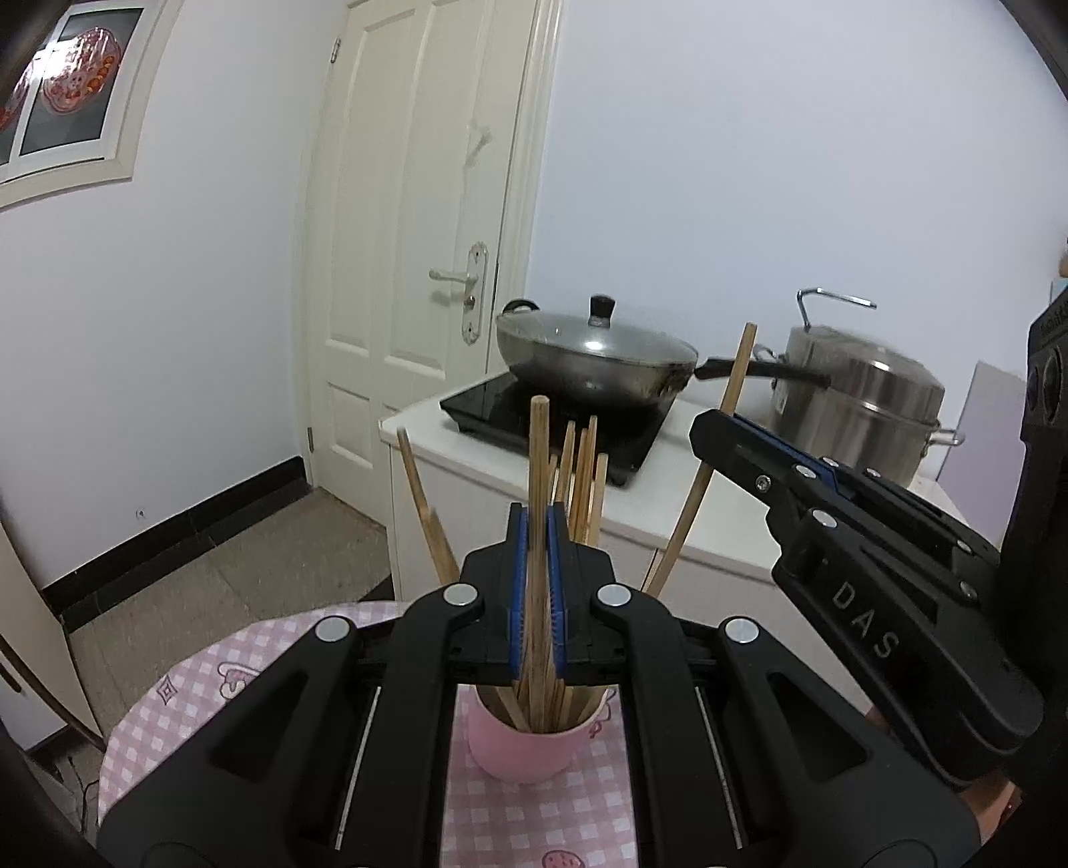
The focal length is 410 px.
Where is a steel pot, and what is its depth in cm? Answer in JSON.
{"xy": [602, 362], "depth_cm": 49.9}
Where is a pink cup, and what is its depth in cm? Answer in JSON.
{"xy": [509, 754], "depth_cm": 17.9}
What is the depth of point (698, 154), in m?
0.67
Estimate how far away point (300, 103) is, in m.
1.01
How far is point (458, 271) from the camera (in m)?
0.99
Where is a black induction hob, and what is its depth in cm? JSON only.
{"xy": [491, 411], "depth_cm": 55.2}
